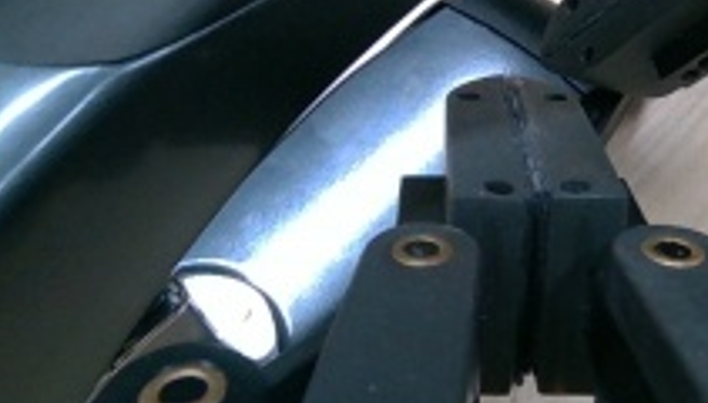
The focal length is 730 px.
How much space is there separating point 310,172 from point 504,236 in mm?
67

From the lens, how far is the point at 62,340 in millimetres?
68

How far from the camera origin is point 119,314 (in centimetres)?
7.1

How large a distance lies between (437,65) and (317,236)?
0.145ft

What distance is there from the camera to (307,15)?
69 millimetres

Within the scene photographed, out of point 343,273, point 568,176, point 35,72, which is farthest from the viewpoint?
point 343,273

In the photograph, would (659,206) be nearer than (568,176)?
No

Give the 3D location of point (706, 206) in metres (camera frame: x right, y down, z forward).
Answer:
(0.074, 0.001, 0.145)

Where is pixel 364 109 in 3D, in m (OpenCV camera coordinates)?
(0.002, -0.019, 0.147)

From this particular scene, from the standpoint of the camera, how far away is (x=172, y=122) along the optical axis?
0.066 m

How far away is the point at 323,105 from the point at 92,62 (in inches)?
3.57

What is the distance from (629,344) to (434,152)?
0.074 meters

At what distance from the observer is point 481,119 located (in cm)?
10.0

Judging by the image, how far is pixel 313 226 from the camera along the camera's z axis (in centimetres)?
13.6

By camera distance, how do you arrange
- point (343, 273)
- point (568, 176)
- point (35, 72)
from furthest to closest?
point (343, 273), point (568, 176), point (35, 72)

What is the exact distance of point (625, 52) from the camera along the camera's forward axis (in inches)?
4.61

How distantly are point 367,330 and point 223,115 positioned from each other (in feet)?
0.079

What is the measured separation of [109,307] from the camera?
0.069 metres

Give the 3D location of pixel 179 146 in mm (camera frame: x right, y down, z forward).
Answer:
(-15, -5, 68)

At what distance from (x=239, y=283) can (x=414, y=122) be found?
4.5cm

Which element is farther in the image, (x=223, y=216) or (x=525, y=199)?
(x=223, y=216)

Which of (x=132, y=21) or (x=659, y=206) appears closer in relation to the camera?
(x=132, y=21)

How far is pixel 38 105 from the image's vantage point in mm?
59
